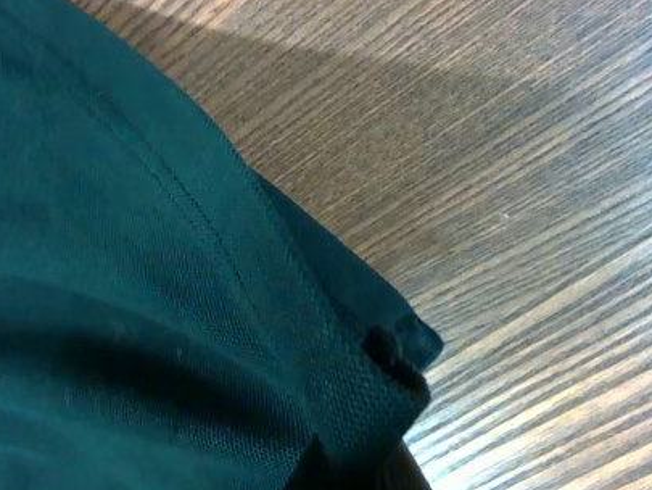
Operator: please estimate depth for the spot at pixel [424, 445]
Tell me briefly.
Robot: Maybe 160 millimeters.
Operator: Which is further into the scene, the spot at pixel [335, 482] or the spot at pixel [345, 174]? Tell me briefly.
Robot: My answer is the spot at pixel [345, 174].
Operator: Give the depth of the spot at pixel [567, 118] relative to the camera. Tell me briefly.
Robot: About 135 millimeters.
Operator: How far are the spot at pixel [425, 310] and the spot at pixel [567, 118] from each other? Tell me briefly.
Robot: It's about 66 millimeters.
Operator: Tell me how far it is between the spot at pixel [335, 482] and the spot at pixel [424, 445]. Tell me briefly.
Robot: They're about 101 millimeters apart.
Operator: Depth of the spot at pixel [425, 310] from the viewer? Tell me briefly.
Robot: Its depth is about 153 millimeters.
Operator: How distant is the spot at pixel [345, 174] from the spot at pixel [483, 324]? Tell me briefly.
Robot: 60 millimeters
